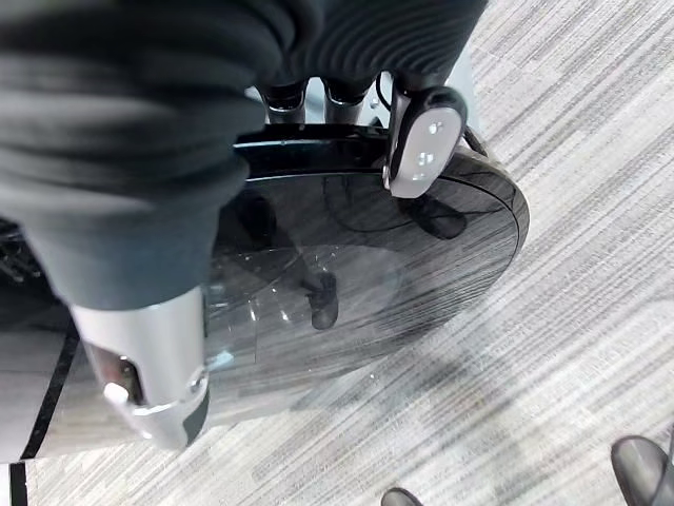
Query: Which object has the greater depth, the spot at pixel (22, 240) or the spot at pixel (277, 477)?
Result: the spot at pixel (277, 477)
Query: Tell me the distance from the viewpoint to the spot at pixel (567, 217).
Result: 0.528 meters
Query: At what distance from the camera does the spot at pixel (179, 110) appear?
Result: 0.049 meters
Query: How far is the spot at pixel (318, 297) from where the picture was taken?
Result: 0.229 meters
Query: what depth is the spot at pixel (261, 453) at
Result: 0.680 meters
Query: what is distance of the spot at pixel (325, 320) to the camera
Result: 0.255 meters
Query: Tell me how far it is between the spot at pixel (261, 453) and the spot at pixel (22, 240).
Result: 0.670 meters
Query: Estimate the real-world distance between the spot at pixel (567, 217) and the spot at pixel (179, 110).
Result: 0.634 meters
